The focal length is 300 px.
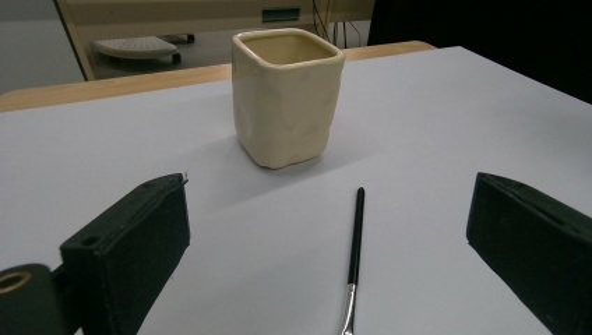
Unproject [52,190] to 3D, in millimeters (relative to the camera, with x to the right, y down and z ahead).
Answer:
(-207, 19, 255)

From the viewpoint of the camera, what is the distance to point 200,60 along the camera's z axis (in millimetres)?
1864

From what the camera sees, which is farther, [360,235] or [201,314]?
[360,235]

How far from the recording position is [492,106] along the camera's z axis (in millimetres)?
454

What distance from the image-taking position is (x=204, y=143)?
1.057ft

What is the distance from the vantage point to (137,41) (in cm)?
172.0

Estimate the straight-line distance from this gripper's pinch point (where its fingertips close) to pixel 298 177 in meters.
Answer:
0.183

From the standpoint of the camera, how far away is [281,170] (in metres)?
0.301

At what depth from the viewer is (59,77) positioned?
1.186 metres

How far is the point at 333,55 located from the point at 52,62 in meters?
1.337

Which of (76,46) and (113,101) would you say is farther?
(76,46)

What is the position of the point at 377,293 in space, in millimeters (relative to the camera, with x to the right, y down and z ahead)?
(58, 90, 214)

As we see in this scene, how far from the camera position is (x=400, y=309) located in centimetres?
20.7

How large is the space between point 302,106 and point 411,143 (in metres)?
0.170

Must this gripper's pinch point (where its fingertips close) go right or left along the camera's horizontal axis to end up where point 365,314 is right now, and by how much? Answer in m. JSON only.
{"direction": "right", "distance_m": 0.037}

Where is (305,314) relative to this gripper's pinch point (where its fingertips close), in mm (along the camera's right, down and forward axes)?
(-4, 89, 85)

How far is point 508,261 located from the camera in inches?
3.04

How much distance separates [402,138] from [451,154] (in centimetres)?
5.7

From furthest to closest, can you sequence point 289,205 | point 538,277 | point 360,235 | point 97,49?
1. point 97,49
2. point 289,205
3. point 360,235
4. point 538,277

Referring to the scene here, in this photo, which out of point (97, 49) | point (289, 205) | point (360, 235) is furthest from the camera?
point (97, 49)

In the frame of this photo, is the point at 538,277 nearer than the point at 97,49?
Yes

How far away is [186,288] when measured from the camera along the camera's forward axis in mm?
204

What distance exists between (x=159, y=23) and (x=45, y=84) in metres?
0.507

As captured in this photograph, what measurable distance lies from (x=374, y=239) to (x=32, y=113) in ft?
1.248

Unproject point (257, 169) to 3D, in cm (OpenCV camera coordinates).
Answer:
(-3.8, 0.2, 29.9)

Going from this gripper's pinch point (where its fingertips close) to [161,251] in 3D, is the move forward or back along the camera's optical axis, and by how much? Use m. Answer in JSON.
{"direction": "back", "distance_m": 0.037}

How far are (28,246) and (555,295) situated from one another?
0.954 feet
